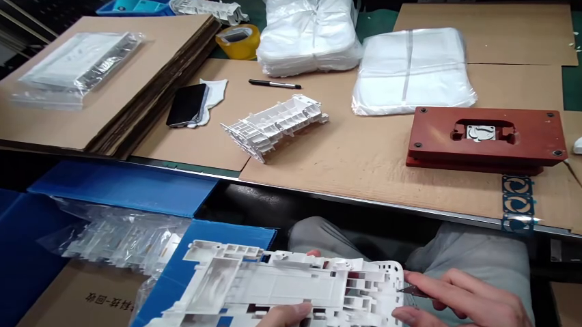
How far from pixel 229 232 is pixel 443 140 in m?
0.374

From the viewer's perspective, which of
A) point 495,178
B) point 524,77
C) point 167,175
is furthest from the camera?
point 167,175

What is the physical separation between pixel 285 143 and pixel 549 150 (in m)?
0.428

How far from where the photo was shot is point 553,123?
0.237 meters

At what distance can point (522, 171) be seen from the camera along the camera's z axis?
250 mm

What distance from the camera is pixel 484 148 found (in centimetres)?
25.4

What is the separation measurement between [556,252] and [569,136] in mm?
824

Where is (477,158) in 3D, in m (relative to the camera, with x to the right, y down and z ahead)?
(0.261, -0.016, 0.259)

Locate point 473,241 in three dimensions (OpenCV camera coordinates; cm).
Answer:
(34.0, 19.3, 31.5)

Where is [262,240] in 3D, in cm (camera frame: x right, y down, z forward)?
(-4.1, 14.4, 31.8)

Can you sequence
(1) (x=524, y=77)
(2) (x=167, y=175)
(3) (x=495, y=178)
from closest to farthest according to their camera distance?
(3) (x=495, y=178)
(1) (x=524, y=77)
(2) (x=167, y=175)

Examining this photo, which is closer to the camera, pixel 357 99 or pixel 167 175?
pixel 357 99

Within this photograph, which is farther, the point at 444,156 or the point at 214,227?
the point at 214,227

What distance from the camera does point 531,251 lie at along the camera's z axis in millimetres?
599

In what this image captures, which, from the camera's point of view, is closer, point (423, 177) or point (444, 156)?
point (444, 156)

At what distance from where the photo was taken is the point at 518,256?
259 mm

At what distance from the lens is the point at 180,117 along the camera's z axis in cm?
60.5

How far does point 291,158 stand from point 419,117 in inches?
9.57

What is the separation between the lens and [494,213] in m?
0.243

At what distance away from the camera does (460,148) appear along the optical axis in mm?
269

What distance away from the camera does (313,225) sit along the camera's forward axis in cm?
53.2

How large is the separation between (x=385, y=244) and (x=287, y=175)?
754 millimetres

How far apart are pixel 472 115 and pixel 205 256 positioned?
0.409 metres
